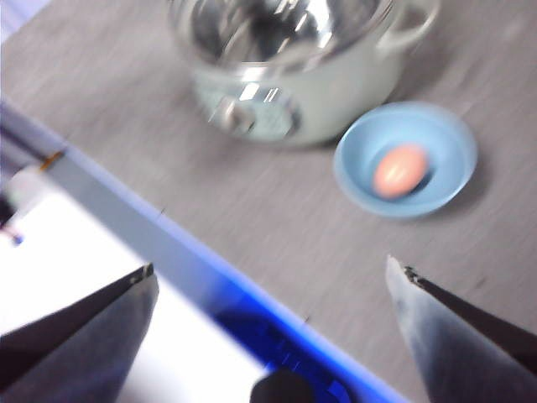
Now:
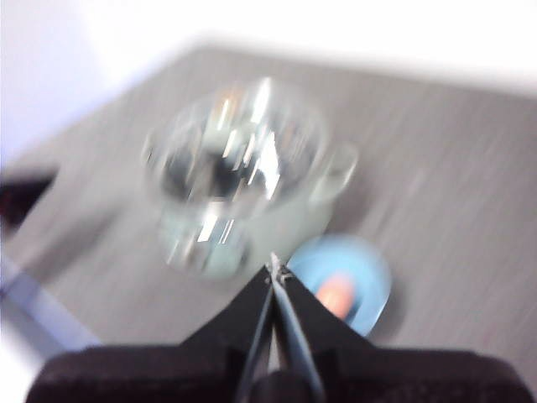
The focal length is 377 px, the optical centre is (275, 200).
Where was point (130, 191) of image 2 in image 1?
[161, 46]
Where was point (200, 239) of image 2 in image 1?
[242, 98]
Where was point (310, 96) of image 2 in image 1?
out of view
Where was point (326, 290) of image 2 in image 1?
[393, 159]
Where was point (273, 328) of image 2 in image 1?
on the gripper
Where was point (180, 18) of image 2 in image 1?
out of view
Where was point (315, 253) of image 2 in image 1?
[381, 114]
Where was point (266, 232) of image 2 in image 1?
[321, 88]
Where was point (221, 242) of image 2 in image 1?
[267, 100]
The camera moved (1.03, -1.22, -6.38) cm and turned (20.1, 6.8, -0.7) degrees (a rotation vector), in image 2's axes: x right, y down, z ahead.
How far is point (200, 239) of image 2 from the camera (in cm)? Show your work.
Match in image 1: (242, 98)
Lens distortion: small
Corrected for the turn = (242, 98) rotated by (-20.1, -6.8, 0.7) degrees = (198, 232)
Disparity in y = 232 − 239 = -7 px, too small to triangulate
Depth ≈ 43.0 cm
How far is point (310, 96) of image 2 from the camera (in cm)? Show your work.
Match in image 1: out of view, so can't triangulate
Depth ≈ 81.3 cm
